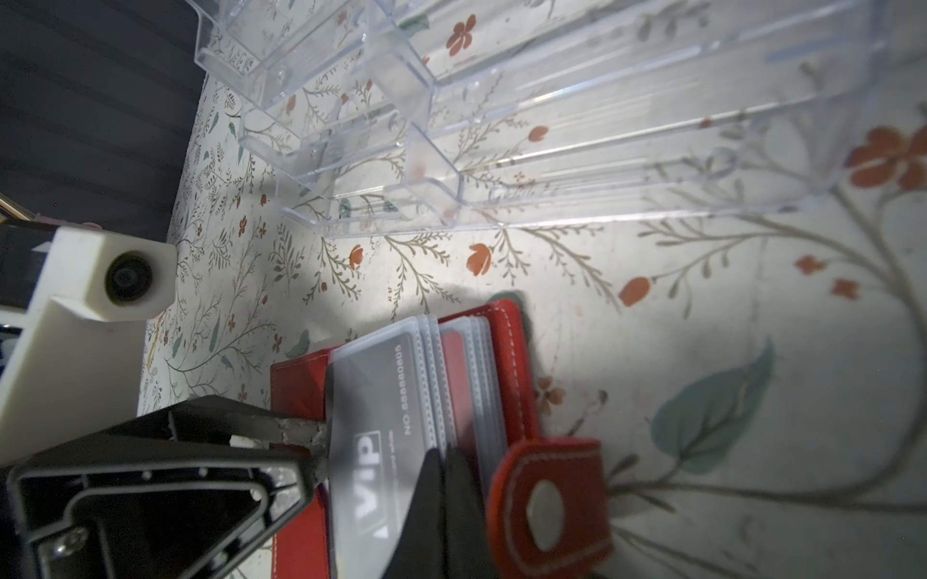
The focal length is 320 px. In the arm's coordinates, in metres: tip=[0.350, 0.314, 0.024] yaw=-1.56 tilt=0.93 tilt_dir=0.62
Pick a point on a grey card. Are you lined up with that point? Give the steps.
Grey card: at (378, 449)
Where the gripper would land if lowered vertically: (482, 459)
Gap right in the image ≈ -0.024 m
Gap up in the image ≈ 0.003 m
Image right, in the arm's axes = (cos(yaw), sin(yaw)) = (cos(-1.56), sin(-1.56)) = (0.011, -1.000)
Image up, in the arm's axes = (-sin(yaw), cos(yaw)) = (1.000, 0.011)
Move = gap right × image right + gap up × image up = -0.024 × (0.011, -1.000) + 0.003 × (1.000, 0.011) = (0.003, 0.024) m
Target = tip + move = (0.350, 0.314) + (0.003, 0.024) = (0.353, 0.338) m
Distance to move = √(0.003² + 0.024²) = 0.024 m
Lined up (within 0.02 m)? 0.024 ≥ 0.02, so no
